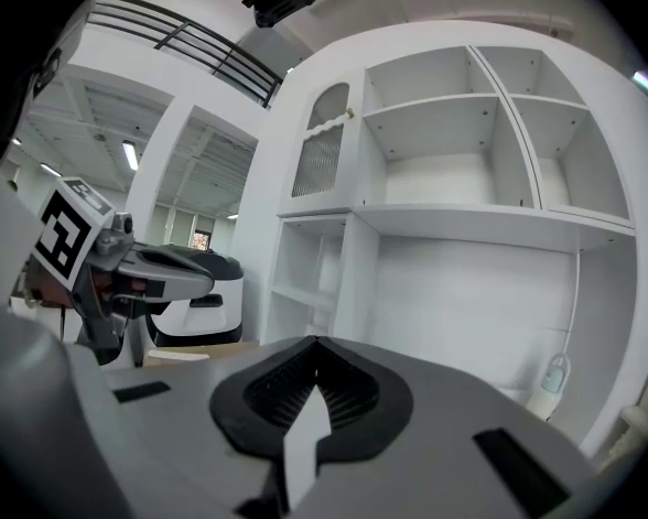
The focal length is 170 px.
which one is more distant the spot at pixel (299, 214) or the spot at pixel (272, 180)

spot at pixel (272, 180)

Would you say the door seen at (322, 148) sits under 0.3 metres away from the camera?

No

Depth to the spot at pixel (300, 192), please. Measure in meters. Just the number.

0.52

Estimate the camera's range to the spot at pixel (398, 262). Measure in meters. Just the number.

0.55

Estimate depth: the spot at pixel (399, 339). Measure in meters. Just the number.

0.51

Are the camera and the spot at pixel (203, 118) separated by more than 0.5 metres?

Yes

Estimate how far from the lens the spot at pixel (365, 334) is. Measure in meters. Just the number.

0.59

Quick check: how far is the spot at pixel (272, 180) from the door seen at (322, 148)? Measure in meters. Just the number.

0.80

